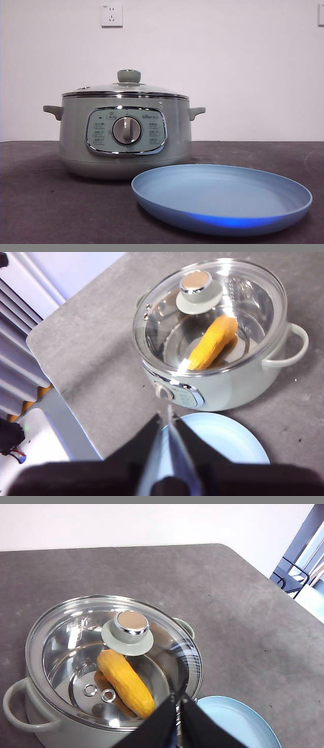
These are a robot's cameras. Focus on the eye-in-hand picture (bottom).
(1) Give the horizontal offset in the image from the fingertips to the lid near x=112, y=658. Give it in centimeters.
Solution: That's 10.6 centimetres left.
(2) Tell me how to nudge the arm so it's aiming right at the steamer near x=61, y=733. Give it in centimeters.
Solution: 13.4 centimetres left and 13.0 centimetres down to line up with the steamer near x=61, y=733.
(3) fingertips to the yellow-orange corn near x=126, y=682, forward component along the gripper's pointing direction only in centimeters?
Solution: The yellow-orange corn near x=126, y=682 is 24.8 centimetres ahead.
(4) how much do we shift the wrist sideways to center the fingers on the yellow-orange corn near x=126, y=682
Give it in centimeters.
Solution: I'd say 7.9 centimetres left.
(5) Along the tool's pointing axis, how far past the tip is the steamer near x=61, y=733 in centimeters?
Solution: 14.1 centimetres along the approach axis.
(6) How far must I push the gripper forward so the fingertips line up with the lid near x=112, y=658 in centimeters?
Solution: Around 27.7 centimetres to go.
